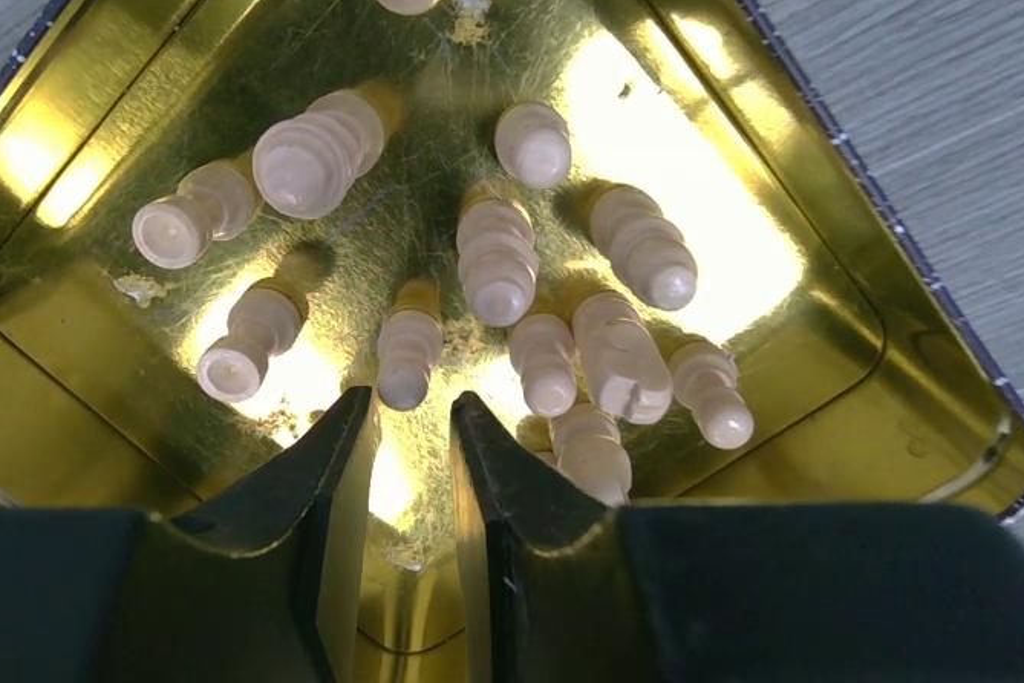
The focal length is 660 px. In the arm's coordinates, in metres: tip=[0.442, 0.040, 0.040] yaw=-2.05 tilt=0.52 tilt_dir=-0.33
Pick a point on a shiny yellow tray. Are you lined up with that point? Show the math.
Shiny yellow tray: at (11, 346)
Going straight down, the gripper lands at: (407, 403)
Offset right in the picture ≈ -0.108 m
Offset up in the picture ≈ 0.002 m
Picture right, in the arm's axes = (cos(yaw), sin(yaw)) = (cos(-2.05), sin(-2.05)) = (-0.461, -0.887)
Picture up, in the arm's axes = (-sin(yaw), cos(yaw)) = (0.887, -0.461)
Move = offset right × picture right + offset up × picture up = -0.108 × (-0.461, -0.887) + 0.002 × (0.887, -0.461) = (0.052, 0.095) m
Goal = tip + move = (0.442, 0.040) + (0.052, 0.095) = (0.494, 0.135) m
Length of the move = √(0.052² + 0.095²) = 0.108 m
Lined up (within 0.02 m)? 0.108 ≥ 0.02, so no
